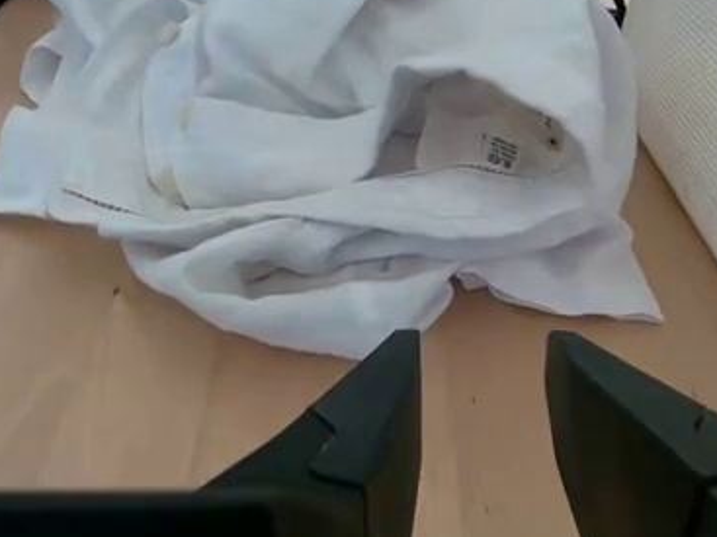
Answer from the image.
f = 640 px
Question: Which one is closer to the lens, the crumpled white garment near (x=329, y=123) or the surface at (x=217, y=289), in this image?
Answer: surface at (x=217, y=289)

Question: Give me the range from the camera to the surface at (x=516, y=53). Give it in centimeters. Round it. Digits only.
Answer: 27

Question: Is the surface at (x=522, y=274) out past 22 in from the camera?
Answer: no

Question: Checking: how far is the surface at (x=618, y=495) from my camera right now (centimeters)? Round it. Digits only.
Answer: 7

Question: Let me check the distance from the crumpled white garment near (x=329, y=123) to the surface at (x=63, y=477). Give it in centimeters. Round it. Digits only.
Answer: 18

